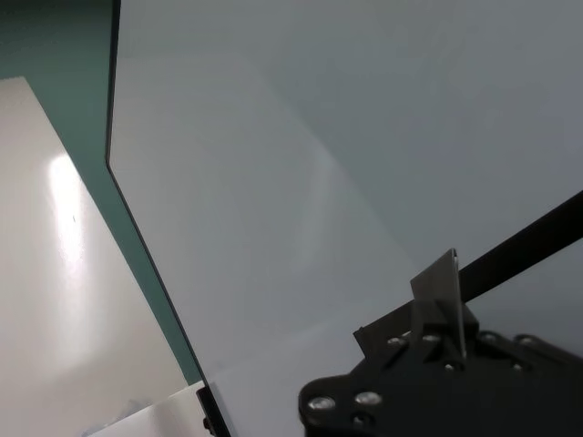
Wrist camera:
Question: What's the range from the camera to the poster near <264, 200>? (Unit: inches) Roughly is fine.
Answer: 19 inches.

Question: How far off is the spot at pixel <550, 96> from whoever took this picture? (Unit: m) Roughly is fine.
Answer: 0.23 meters.

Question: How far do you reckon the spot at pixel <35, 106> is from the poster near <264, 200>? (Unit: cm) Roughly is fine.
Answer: 145 centimeters.

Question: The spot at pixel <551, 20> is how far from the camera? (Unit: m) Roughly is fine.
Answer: 0.22 meters.

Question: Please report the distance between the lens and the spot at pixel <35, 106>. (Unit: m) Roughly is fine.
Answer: 1.67 meters.

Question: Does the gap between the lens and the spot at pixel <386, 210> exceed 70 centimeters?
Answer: Nope.

